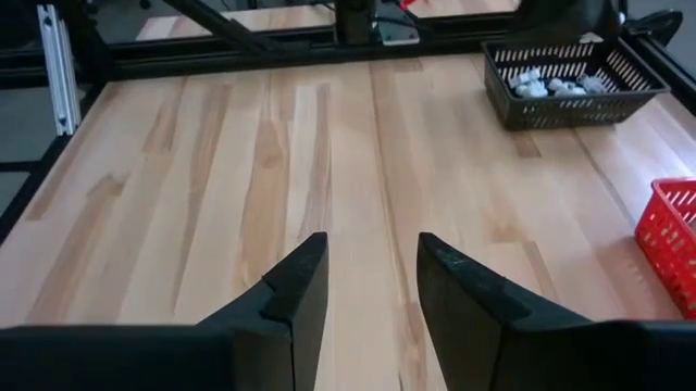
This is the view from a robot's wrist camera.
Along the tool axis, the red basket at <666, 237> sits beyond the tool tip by fourteen centimetres.
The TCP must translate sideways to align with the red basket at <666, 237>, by twenty-three centimetres to the right.
